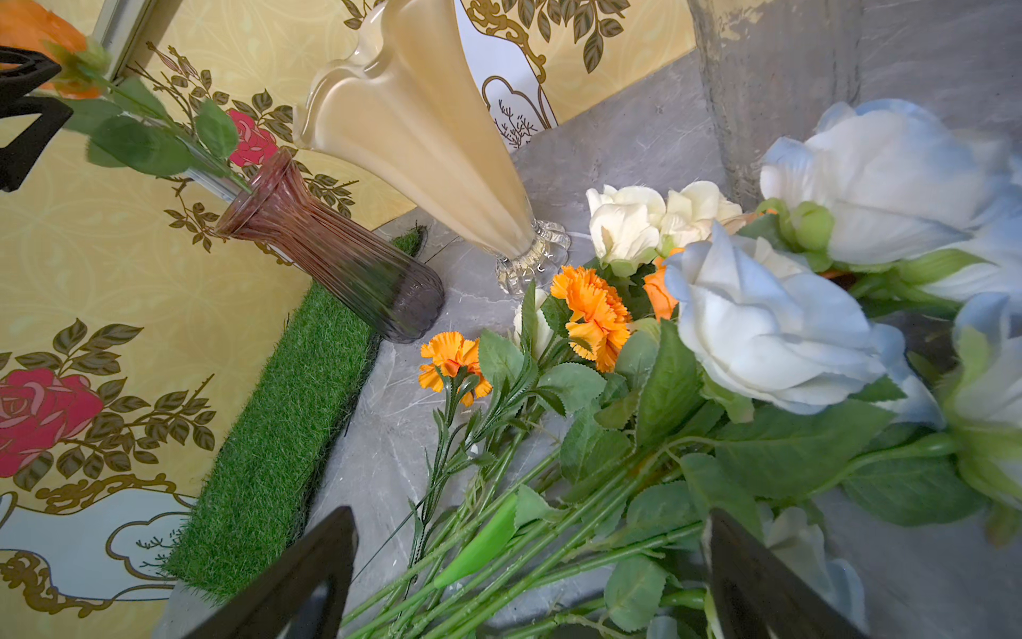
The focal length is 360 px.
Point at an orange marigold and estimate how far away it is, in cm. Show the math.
Location: (598, 327)
Edges: (566, 327), (623, 304)
Span in pixels = √((623 - 566)² + (327 - 304)²) = 61 px
True span ≈ 4.1 cm
Depth = focal length · true span / span in pixels = 360 · 4.1 / 61 = 24.2 cm
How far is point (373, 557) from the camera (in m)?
0.323
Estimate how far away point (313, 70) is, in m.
0.524
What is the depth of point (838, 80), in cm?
19.8
